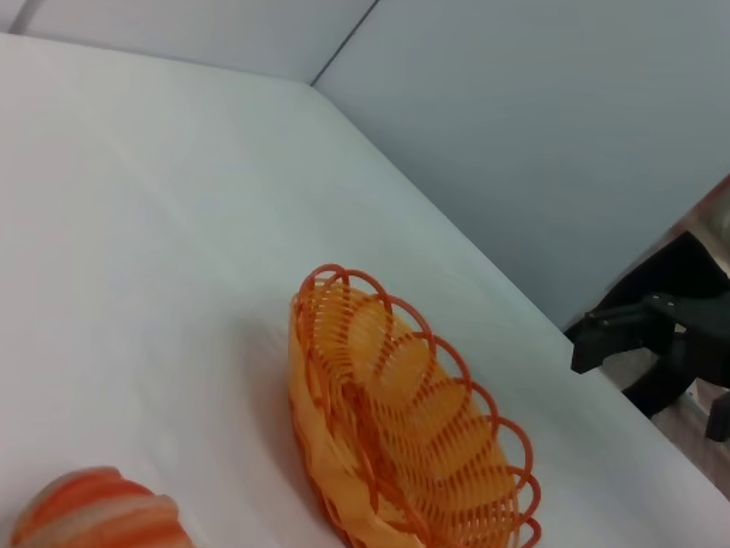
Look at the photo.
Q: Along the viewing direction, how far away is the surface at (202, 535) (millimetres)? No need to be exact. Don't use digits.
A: Three hundred twelve millimetres.
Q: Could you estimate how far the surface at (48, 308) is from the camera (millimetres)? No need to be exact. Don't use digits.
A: Three hundred forty-nine millimetres.
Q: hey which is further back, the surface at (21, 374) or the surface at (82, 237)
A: The surface at (82, 237).
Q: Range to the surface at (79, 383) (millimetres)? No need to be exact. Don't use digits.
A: Three hundred twenty-nine millimetres.
